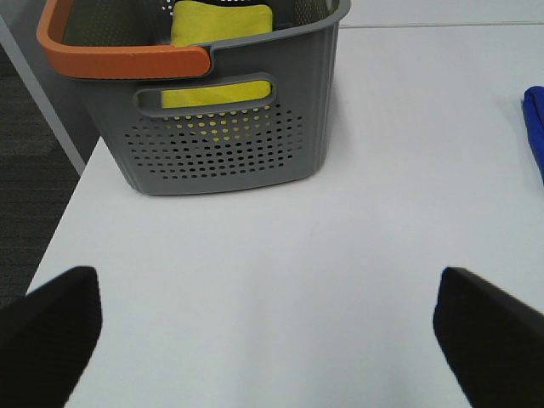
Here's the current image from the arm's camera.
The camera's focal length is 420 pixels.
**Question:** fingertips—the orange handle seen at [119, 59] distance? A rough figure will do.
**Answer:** Roughly 0.24 m.

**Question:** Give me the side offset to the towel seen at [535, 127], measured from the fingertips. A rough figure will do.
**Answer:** 0.27 m right.

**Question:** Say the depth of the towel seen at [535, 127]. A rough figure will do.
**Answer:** Roughly 0.43 m.

